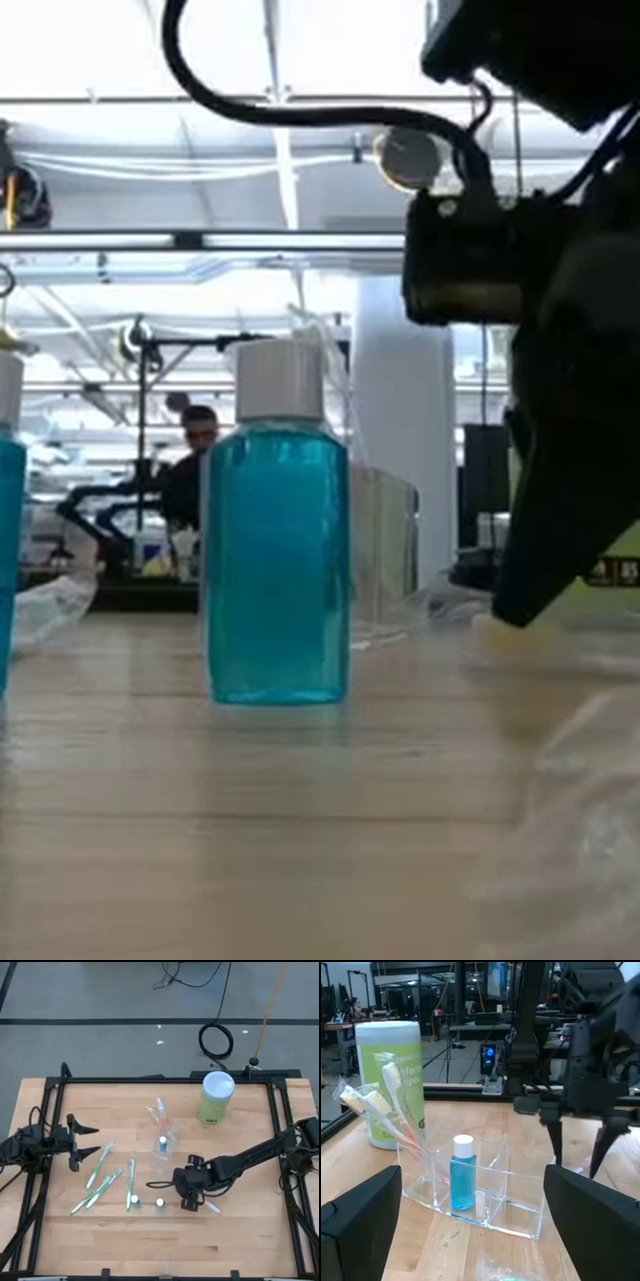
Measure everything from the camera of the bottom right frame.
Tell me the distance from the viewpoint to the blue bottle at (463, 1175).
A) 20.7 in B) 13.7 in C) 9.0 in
B) 13.7 in
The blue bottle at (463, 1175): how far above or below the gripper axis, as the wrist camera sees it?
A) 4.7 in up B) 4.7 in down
B) 4.7 in down
